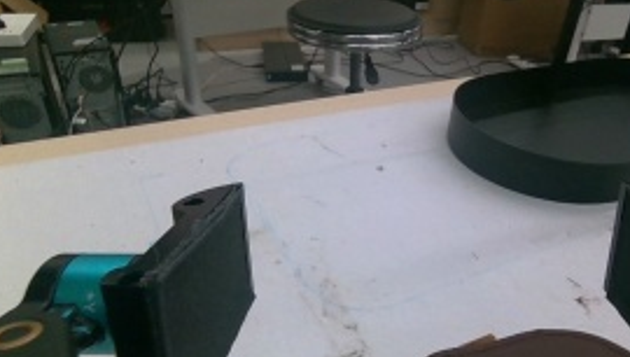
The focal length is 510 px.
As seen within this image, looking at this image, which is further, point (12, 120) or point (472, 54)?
point (472, 54)

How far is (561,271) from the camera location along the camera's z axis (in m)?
0.251

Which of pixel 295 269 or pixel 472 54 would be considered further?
pixel 472 54

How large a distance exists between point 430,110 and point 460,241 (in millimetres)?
180

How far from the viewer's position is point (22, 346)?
0.208 feet

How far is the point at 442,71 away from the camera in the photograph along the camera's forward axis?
2.433 m

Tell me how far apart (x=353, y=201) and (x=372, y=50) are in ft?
2.919

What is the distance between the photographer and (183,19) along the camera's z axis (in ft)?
5.686

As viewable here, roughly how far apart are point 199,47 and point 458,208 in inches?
92.32

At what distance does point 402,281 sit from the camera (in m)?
0.248

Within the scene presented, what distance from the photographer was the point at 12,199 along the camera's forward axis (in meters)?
0.314

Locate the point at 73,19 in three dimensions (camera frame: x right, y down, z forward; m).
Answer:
(-1.084, -0.719, 2.525)

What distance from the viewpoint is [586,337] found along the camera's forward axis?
0.177 meters

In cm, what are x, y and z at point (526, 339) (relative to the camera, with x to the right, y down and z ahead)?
(7.9, 6.1, 17.8)

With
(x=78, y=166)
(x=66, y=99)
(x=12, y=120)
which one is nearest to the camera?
(x=78, y=166)

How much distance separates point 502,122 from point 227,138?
220mm

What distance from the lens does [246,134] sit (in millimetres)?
386

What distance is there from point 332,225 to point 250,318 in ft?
0.262

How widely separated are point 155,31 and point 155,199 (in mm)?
2432

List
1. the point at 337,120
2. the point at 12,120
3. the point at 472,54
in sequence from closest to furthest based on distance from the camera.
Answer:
the point at 337,120 < the point at 12,120 < the point at 472,54

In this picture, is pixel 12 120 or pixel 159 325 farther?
pixel 12 120

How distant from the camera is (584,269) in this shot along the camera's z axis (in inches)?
9.93

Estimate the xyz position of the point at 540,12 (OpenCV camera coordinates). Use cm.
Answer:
(116.5, -86.0, 253.3)
